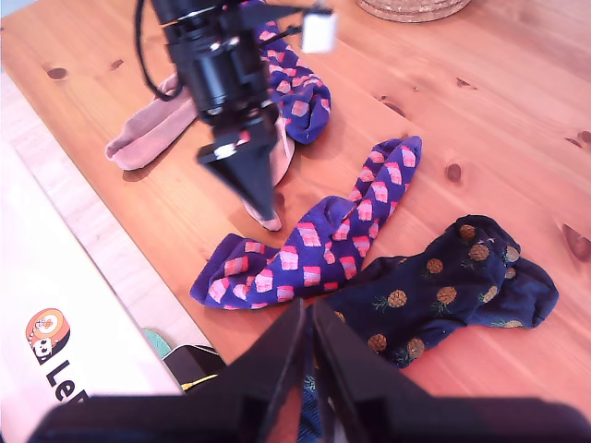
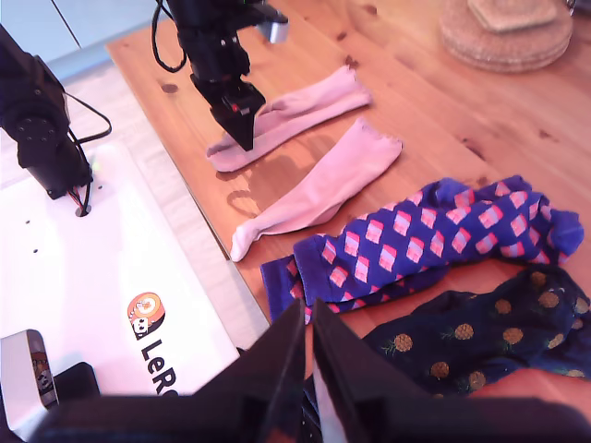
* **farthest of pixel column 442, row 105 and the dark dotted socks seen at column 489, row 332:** pixel column 442, row 105
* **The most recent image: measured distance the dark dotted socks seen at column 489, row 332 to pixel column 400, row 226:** 0.119 meters
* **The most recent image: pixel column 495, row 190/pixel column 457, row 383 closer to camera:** pixel column 457, row 383
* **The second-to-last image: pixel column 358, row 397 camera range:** 0.077 meters
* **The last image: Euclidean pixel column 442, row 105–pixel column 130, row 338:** 0.481 meters
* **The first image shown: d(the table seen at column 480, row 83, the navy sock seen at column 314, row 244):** 0.311 meters
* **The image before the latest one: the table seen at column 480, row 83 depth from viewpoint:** 0.503 meters
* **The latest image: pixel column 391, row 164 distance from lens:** 0.523 meters
